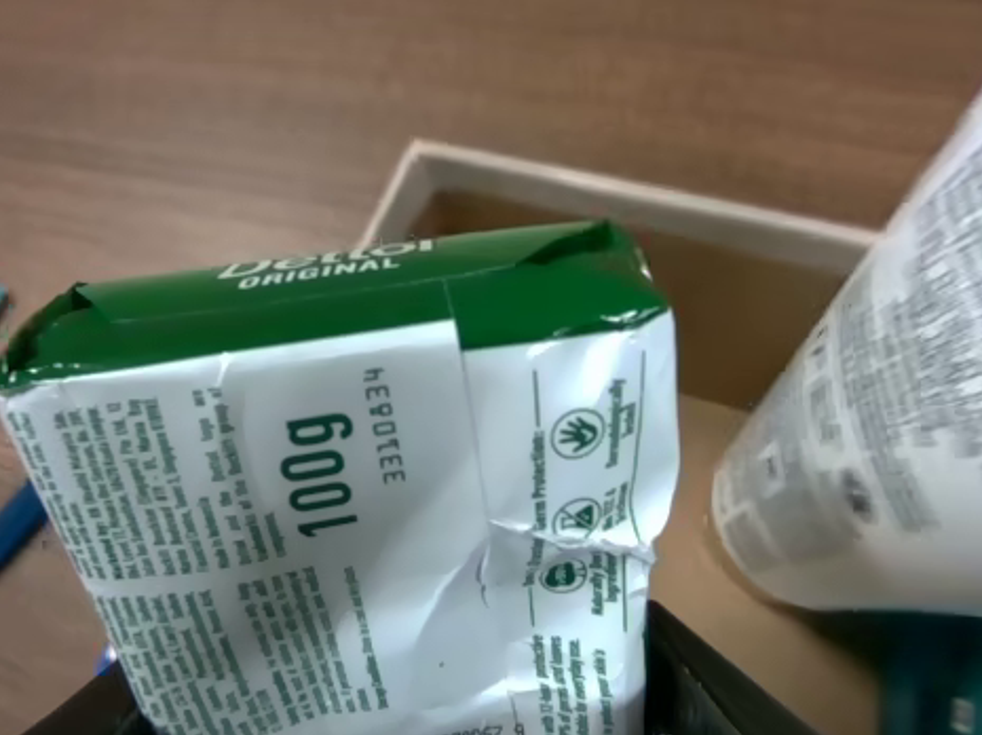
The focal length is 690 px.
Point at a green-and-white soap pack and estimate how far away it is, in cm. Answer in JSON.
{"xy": [366, 486], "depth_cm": 5.7}
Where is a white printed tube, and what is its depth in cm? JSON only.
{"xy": [913, 360], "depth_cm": 8.3}
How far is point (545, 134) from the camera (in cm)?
27.3
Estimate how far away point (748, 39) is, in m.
0.27
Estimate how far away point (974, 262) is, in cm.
7.4
